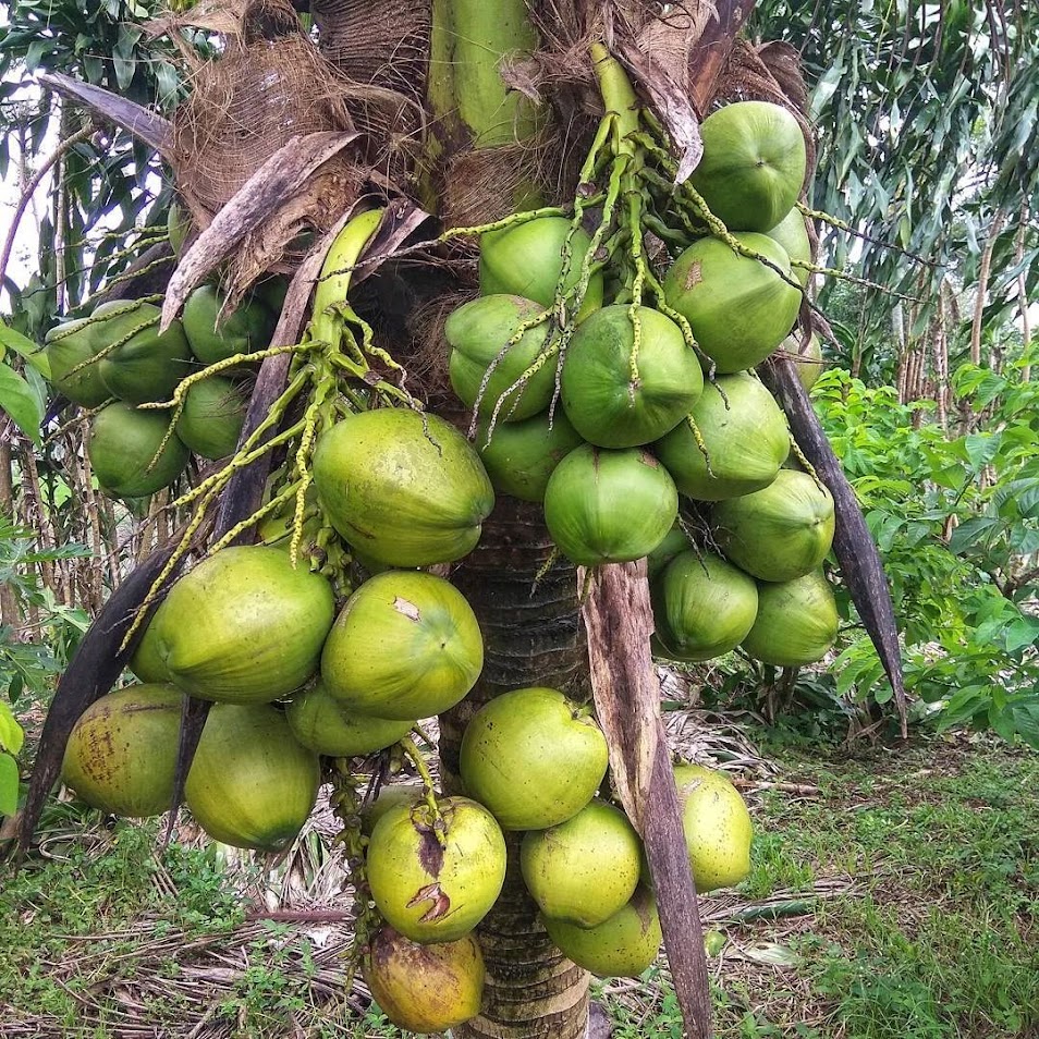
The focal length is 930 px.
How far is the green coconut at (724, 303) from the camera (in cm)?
109.1
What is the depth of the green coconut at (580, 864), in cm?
123.6
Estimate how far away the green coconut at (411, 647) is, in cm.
105.9
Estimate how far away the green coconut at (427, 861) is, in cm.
116.4
